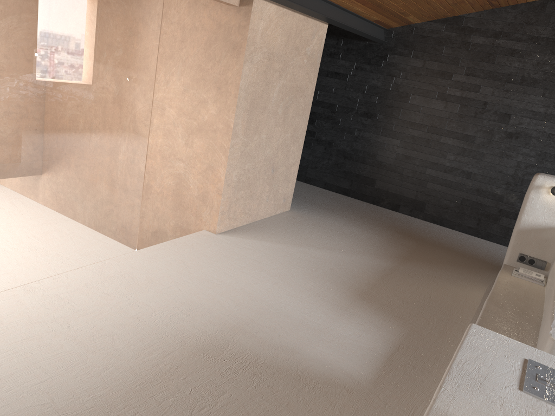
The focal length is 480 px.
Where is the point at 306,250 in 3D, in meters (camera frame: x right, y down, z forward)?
(0.28, 0.41, 4.57)

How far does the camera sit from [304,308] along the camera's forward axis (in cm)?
347

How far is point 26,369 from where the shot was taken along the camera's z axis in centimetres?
235

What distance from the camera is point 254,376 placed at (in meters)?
2.63

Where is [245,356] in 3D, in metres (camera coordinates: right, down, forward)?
(-0.19, 0.87, 2.78)

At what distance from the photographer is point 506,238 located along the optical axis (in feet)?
19.5

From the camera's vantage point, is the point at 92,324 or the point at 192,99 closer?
the point at 92,324

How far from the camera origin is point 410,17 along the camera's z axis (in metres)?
5.71

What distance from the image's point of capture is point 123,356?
2.58 m

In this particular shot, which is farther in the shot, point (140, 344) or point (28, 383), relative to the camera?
point (140, 344)

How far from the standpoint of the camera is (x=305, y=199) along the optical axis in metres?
6.30

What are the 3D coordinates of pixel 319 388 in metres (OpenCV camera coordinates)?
(0.23, 0.99, 2.63)

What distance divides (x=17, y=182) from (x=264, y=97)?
2376 millimetres

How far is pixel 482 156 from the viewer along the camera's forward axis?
5926mm

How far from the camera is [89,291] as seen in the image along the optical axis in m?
3.14

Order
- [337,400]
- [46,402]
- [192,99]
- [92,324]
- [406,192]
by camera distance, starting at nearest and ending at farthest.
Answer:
[46,402] < [337,400] < [92,324] < [192,99] < [406,192]

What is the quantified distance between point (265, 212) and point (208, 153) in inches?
43.6

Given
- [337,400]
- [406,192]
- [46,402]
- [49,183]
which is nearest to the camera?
[46,402]

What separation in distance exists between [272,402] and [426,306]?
6.21 feet

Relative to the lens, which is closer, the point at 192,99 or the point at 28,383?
the point at 28,383

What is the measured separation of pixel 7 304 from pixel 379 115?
5.03m

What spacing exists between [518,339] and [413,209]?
11.1 ft

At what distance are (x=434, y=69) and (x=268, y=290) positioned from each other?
3.93 metres
